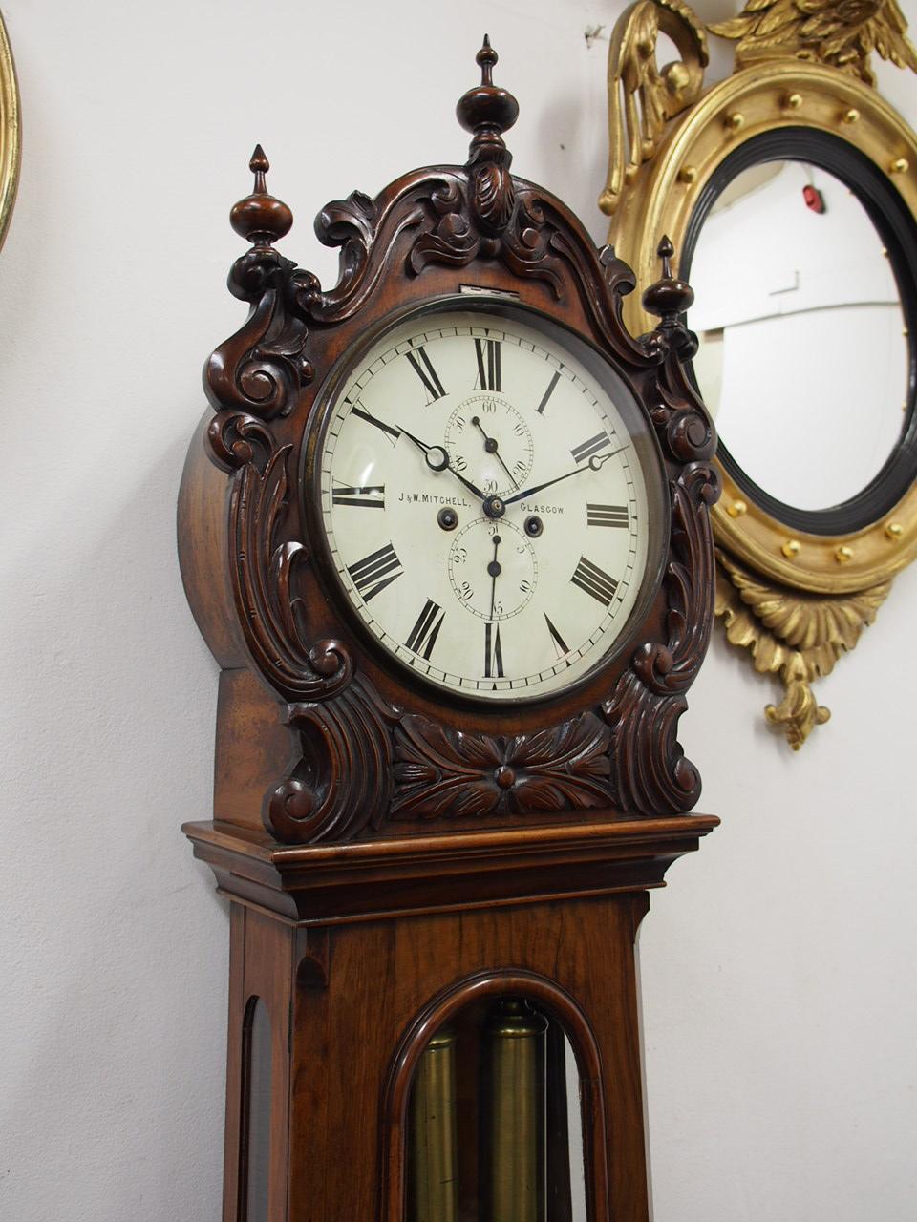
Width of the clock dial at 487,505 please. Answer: about 0.33 m
